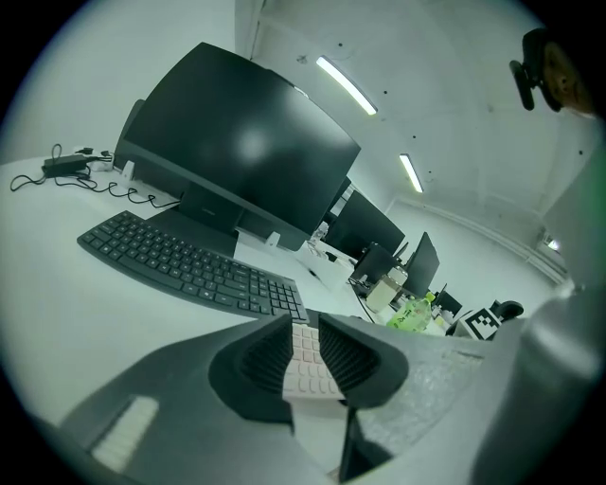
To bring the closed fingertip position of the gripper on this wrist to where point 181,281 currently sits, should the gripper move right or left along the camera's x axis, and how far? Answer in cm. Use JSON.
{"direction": "left", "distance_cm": 18.4}

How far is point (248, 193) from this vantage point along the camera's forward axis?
0.291 m

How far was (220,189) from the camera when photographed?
0.867 ft

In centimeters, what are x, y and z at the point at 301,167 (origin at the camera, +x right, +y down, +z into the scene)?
(-0.8, -18.4, 31.6)

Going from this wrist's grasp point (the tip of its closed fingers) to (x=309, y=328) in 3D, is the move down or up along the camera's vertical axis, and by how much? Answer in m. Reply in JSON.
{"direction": "down", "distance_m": 0.097}

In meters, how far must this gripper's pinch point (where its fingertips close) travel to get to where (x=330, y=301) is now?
0.337

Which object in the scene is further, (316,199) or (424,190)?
(424,190)

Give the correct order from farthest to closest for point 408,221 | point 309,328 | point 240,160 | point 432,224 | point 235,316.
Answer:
point 408,221 → point 432,224 → point 240,160 → point 309,328 → point 235,316

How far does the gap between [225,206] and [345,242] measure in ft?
2.448

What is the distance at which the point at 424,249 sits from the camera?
61.6 cm

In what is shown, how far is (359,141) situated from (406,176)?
1453 mm

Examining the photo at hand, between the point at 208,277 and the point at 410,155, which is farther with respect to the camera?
the point at 410,155

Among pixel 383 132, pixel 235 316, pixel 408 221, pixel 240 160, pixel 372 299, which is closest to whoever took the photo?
pixel 235 316

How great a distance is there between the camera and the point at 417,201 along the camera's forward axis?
3.113 meters

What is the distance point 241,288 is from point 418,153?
3.661 m

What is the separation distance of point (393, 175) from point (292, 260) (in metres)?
3.928

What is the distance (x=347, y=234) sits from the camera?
90.2 cm

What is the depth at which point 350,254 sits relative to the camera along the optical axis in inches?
37.67

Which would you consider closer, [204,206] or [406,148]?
[204,206]

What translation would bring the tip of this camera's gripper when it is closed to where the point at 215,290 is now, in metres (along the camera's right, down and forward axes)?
(-0.147, 0.018, 0.086)

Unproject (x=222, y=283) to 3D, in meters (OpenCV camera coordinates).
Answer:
(-0.137, 0.066, 0.214)

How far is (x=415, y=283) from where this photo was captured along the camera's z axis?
0.676 m

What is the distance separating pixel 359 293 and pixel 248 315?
0.523 meters

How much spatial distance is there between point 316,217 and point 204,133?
32.5 cm

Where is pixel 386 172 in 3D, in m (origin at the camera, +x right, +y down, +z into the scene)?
(2.098, -1.827, 3.150)

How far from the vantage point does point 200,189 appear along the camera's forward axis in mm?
311

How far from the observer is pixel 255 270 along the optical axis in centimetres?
29.9
